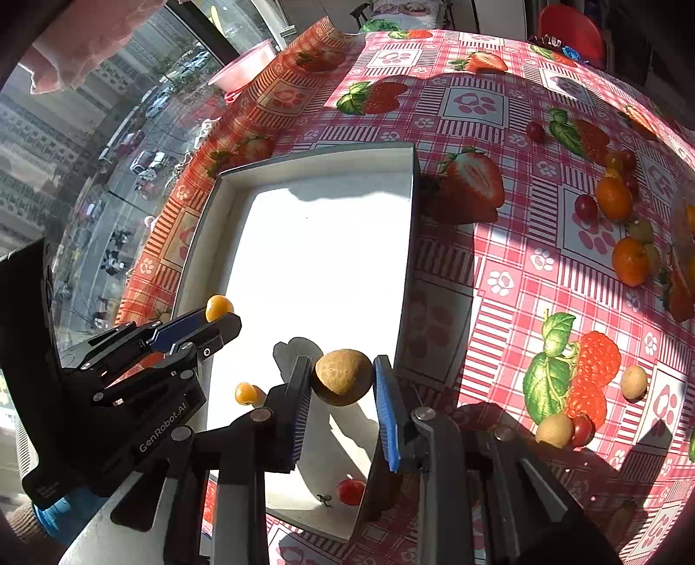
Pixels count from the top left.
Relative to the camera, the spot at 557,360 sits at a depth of thirteen centimetres.
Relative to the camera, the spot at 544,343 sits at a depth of fourteen centimetres.
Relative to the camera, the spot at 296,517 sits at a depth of fifteen centimetres.
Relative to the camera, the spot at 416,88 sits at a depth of twenty-four centimetres.
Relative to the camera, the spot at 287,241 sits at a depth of twenty-three centimetres.
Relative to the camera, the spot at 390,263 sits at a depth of nineteen centimetres.
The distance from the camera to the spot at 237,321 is seventeen centimetres.
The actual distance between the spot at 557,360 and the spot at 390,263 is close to fourteen centimetres.
